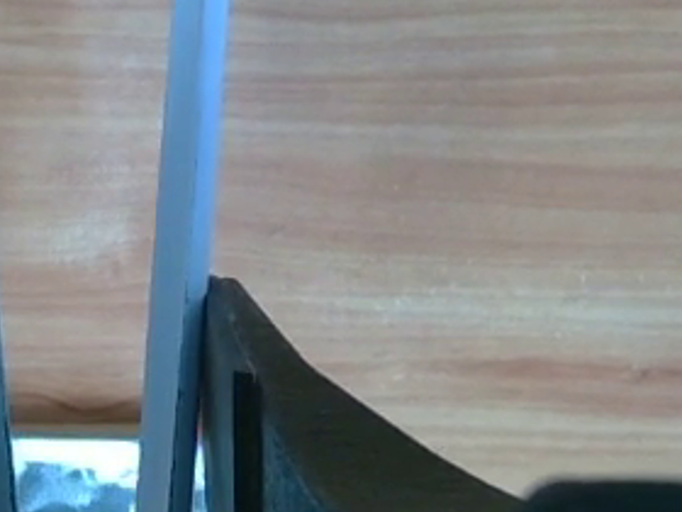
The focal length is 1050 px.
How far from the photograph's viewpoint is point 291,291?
0.26 m

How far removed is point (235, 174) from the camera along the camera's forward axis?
0.793 ft

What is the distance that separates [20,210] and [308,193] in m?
0.07

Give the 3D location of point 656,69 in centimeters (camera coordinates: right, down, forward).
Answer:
(7.3, -4.5, 26.6)

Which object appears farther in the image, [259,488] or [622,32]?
[622,32]

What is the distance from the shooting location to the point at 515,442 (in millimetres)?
299

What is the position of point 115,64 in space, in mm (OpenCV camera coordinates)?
(-49, -42, 222)

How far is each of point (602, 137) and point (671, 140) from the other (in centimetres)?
1.8

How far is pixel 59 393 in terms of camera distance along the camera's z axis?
0.823ft

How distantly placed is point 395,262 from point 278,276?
0.03 meters

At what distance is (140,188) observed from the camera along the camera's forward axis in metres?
0.24

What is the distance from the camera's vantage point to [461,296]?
0.902 feet

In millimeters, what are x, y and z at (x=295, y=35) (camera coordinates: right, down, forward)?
(-10, -49, 233)

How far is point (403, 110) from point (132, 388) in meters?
0.09

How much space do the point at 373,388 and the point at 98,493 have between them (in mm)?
75

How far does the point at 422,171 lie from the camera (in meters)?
0.26

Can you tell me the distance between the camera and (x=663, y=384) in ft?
1.01

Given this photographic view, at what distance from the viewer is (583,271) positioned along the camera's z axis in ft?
0.93

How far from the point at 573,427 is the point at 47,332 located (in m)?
0.14
